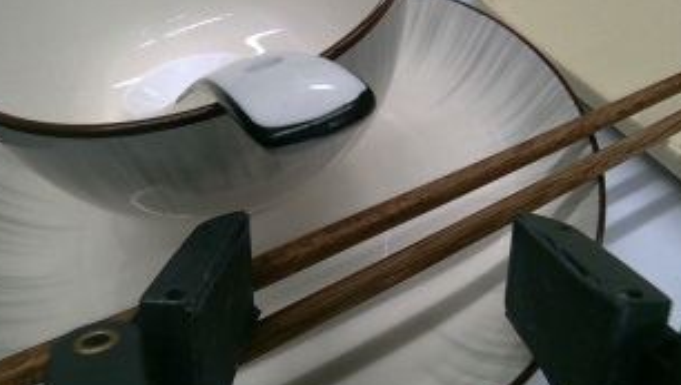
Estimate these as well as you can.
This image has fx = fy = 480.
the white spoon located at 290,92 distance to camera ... 65 mm
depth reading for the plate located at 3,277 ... 133 mm
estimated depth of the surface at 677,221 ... 149 mm
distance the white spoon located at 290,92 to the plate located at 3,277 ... 118 mm
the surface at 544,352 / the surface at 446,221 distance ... 69 mm
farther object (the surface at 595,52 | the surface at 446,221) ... the surface at 595,52
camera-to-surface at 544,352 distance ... 82 mm
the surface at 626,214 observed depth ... 151 mm
